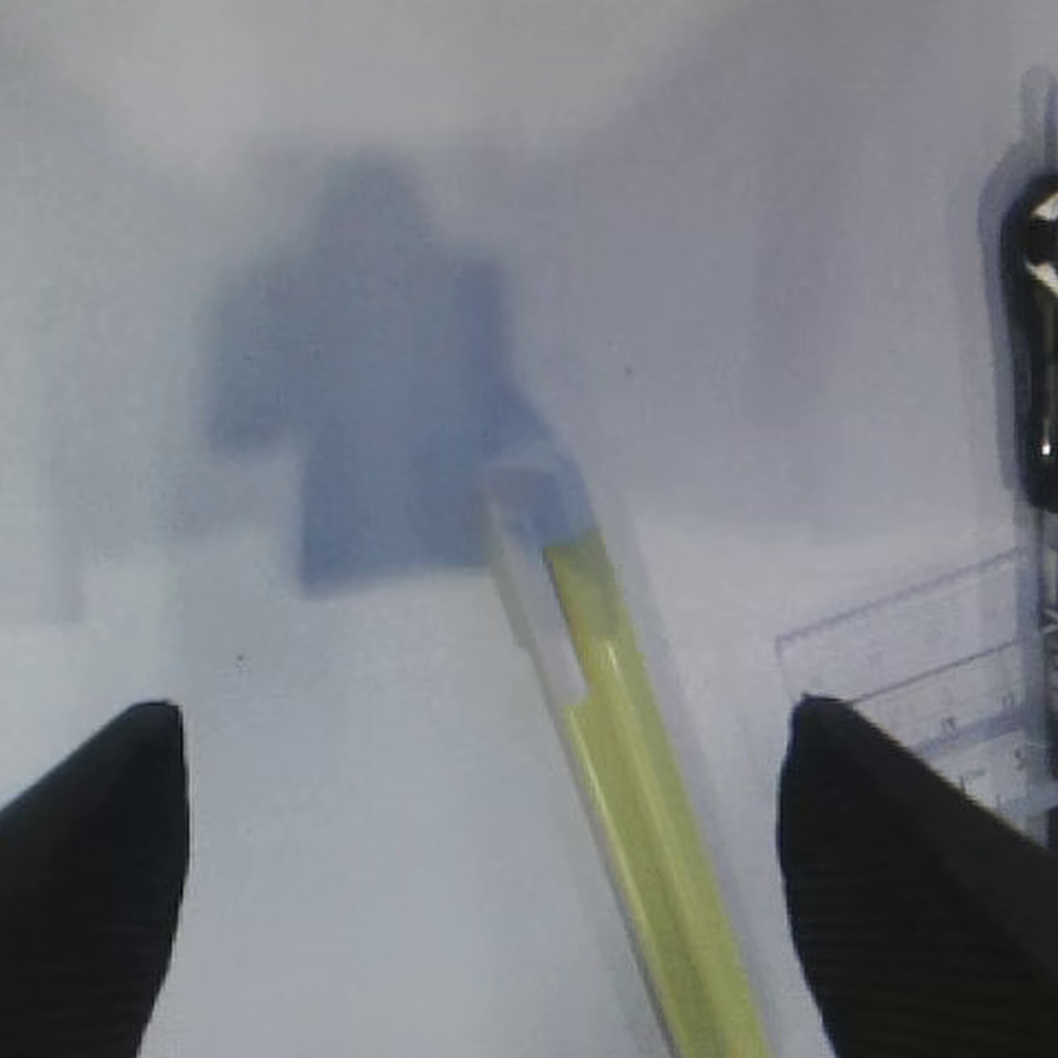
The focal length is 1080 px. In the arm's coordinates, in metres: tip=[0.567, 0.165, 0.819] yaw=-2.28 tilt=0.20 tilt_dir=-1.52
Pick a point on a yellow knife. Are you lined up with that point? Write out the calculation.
Yellow knife: at (629, 763)
Where the gripper would land: (442, 640)
Gap right in the image ≈ 0.027 m
Gap up in the image ≈ -0.018 m
Image right, in the arm's axes = (cos(yaw), sin(yaw)) = (cos(-2.28), sin(-2.28)) = (-0.651, -0.759)
Image up, in the arm's axes = (-sin(yaw), cos(yaw)) = (0.759, -0.651)
Move = gap right × image right + gap up × image up = 0.027 × (-0.651, -0.759) + (-0.018) × (0.759, -0.651) = (-0.031, -0.009) m
Goal = tip + move = (0.567, 0.165) + (-0.031, -0.009) = (0.536, 0.156) m
Distance to move = √((-0.031)² + (-0.009)²) = 0.032 m
Lined up (within 0.02 m)? 0.032 ≥ 0.02, so no
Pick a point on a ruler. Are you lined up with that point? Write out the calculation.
Ruler: at (973, 682)
Where the gripper would land: (442, 640)
Gap right in the image ≈ 0.084 m
Gap up in the image ≈ -0.011 m
Image right, in the arm's axes = (cos(yaw), sin(yaw)) = (cos(-2.28), sin(-2.28)) = (-0.651, -0.759)
Image up, in the arm's axes = (-sin(yaw), cos(yaw)) = (0.759, -0.651)
Move = gap right × image right + gap up × image up = 0.084 × (-0.651, -0.759) + (-0.011) × (0.759, -0.651) = (-0.063, -0.057) m
Goal = tip + move = (0.567, 0.165) + (-0.063, -0.057) = (0.504, 0.108) m
Distance to move = √((-0.063)² + (-0.057)²) = 0.085 m
Lined up (within 0.02 m)? 0.085 ≥ 0.02, so no
